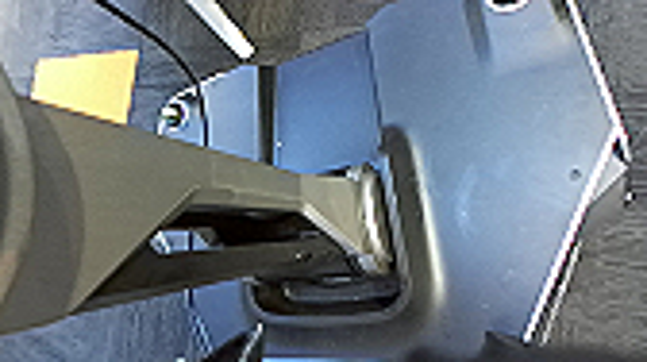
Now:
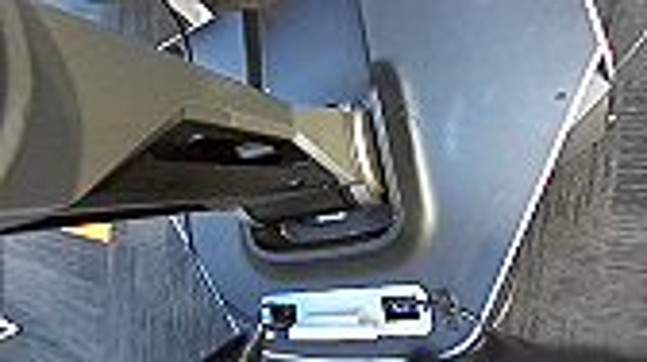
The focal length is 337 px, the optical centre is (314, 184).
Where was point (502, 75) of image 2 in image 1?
[515, 148]
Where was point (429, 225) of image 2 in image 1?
[438, 299]
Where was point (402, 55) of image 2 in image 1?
[414, 122]
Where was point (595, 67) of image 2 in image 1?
[610, 149]
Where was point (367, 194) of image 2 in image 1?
[375, 264]
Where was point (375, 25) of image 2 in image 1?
[388, 90]
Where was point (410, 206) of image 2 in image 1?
[418, 275]
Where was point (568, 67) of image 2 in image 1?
[582, 146]
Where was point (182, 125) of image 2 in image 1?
[190, 209]
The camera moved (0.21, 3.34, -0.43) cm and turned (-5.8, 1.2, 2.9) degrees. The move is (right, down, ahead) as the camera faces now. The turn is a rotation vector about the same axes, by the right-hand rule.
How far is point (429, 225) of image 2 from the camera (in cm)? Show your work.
Same point in image 1: (438, 299)
Lens distortion: small
With the camera's turn undone = (438, 299) rotated by (5.8, -1.2, -2.9) degrees = (431, 255)
Parallax in y = 255 − 225 = 30 px
Pixels from centre = 255 − 184 = 71 px
Depth = (focal length × move down − pixels from centre × move ahead) / parallax = (337 × 3.34 − 71 × (-0.43)) / 30 = (1125.58 − (-30.53)) / 30 = 1156.11 / 30 = 38.5 cm
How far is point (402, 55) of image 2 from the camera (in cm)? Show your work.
Same point in image 1: (414, 122)
Lens distortion: small
With the camera's turn undone = (414, 122) rotated by (5.8, -1.2, -2.9) degrees = (405, 81)
Parallax in y = 81 − 55 = 26 px
Pixels from centre = 81 − 184 = -103 px
Depth = (focal length × move down − pixels from centre × move ahead) / parallax = (337 × 3.34 − (-103) × (-0.43)) / 26 = (1125.58 − 44.29) / 26 = 1081.29 / 26 = 41.6 cm
